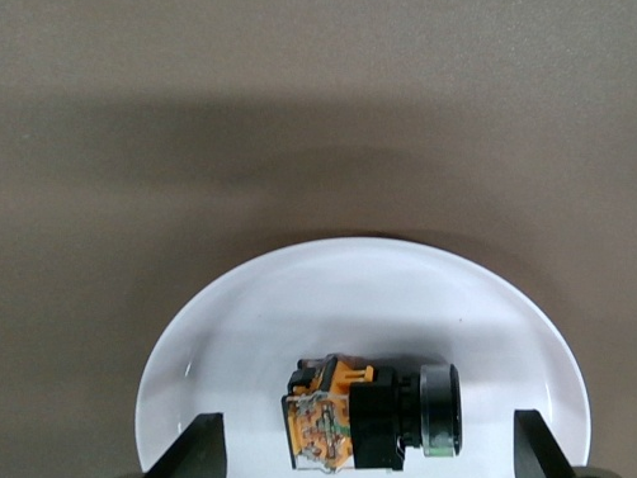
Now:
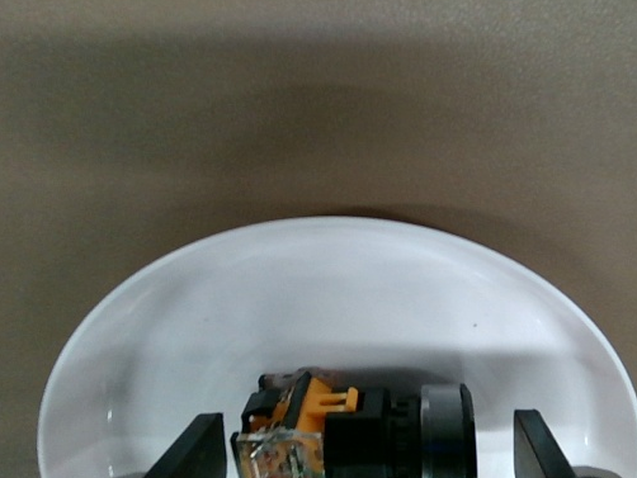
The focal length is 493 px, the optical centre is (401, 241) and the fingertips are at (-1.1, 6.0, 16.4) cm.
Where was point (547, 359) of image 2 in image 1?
[514, 345]
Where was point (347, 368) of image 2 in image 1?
[364, 353]
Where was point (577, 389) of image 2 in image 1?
[538, 367]
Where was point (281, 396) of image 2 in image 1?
[315, 373]
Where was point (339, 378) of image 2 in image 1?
[358, 361]
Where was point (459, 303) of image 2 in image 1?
[449, 303]
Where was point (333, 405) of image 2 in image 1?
[355, 377]
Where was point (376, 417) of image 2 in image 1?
[387, 385]
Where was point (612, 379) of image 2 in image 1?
[564, 363]
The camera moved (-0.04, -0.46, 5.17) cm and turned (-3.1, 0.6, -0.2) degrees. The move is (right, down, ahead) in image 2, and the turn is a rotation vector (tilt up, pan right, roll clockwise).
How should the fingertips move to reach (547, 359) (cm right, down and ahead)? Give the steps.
In image 1: (514, 345)
Lens distortion: small
Corrected for the turn = (514, 345) rotated by (3.1, -0.6, 0.2) degrees = (507, 318)
Disparity in y = 318 - 359 = -41 px
Pixels from centre = 318 - 241 = 77 px
Depth = (focal length · move down - pixels from centre · move ahead) / disparity = (493 · (-0.46) - 77 · 5.17) / (-41) = (-226.78 - 398.09) / (-41) = -624.87 / (-41) = 15.2 cm
Right of the camera = (x - centre x) · depth / focal length = (547 - 401) · 15.2 / 493 = 4.5 cm
Down from the camera = (y - centre y) · depth / focal length = (359 - 241) · 15.2 / 493 = 3.6 cm
Offset = (right, down, depth) - fingertips = (4.5, 3.6, 15.2) - (-1.1, 6.0, 16.4) = (5.6, -2.4, -1.2) cm
Is that point where the fingertips would close? no
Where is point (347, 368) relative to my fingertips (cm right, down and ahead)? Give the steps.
In image 1: (364, 353)
Lens distortion: small
Corrected for the turn = (364, 353) rotated by (3.1, -0.6, 0.2) degrees = (359, 325)
Disparity in y = 325 - 368 = -43 px
Pixels from centre = 325 - 241 = 84 px
Depth = (focal length · move down - pixels from centre · move ahead) / disparity = (493 · (-0.46) - 84 · 5.17) / (-43) = (-226.78 - 434.28) / (-43) = -661.06 / (-43) = 15.4 cm
Right of the camera = (x - centre x) · depth / focal length = (347 - 401) · 15.4 / 493 = -1.7 cm
Down from the camera = (y - centre y) · depth / focal length = (368 - 241) · 15.4 / 493 = 4.0 cm
Offset = (right, down, depth) - fingertips = (-1.7, 4.0, 15.4) - (-1.1, 6.0, 16.4) = (-0.6, -2.0, -1.0) cm
Is that point where the fingertips would close? no
